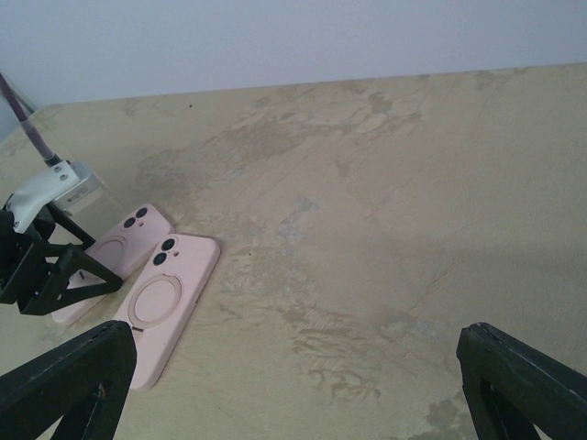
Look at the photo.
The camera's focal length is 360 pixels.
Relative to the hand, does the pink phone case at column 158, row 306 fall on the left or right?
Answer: left
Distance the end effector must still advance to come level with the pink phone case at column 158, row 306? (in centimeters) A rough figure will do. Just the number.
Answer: 19
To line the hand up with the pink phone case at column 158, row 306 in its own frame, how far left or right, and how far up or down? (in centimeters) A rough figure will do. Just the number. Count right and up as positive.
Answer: [-13, -15]
